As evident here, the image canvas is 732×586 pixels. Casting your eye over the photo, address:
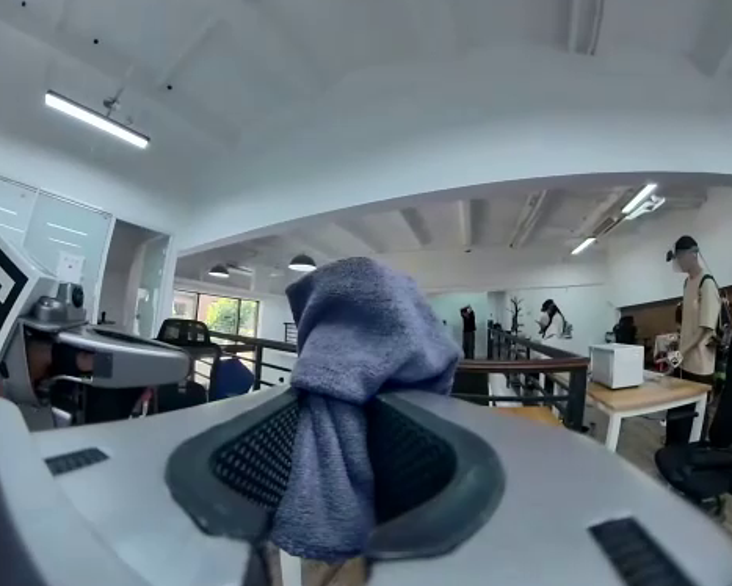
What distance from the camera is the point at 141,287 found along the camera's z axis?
117.69 inches

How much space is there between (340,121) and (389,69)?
2.521ft

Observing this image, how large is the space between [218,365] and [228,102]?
291.0 cm

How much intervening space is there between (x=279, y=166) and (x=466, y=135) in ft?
6.213

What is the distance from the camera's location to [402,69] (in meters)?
1.747

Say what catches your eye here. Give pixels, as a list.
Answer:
- cloth [355,373]

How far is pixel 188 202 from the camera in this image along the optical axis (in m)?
2.975

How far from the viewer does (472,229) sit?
18.243 ft

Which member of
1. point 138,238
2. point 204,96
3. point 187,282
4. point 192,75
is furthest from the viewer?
point 187,282

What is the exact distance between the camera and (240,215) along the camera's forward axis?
2.417m

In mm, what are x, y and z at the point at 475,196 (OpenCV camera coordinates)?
(817, -685, 1575)

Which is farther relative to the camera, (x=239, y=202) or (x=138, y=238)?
(x=138, y=238)

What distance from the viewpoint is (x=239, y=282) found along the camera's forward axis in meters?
6.230

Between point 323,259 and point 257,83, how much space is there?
229.10 inches

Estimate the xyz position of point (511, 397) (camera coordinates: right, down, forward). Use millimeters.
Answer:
(884, 642, 1294)

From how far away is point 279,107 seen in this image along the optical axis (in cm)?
221.9

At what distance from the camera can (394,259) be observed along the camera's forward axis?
7288mm

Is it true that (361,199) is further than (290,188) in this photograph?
No
